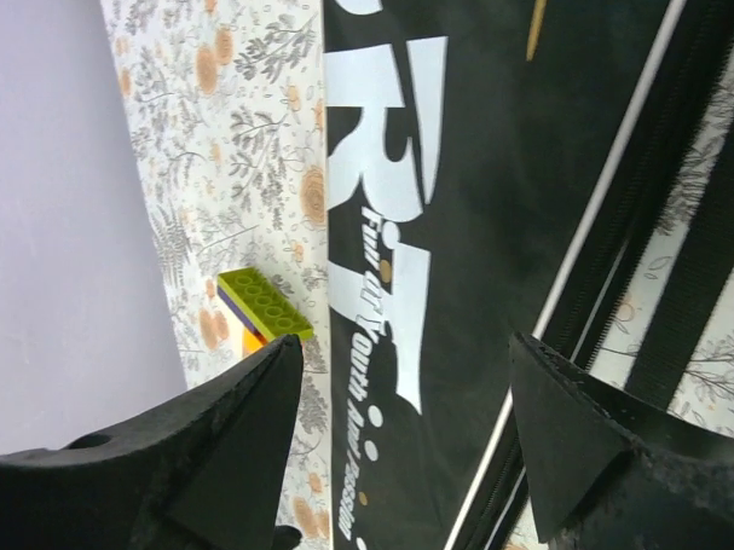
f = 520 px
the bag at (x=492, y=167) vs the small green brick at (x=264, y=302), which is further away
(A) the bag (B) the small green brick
(B)
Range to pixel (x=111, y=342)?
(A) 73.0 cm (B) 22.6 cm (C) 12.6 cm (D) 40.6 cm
(A)
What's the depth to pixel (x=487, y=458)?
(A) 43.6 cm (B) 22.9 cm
(B)
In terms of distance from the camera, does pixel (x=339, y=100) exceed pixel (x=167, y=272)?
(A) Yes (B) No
(B)
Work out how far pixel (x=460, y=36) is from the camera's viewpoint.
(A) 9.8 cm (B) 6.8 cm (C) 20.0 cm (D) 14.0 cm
(C)
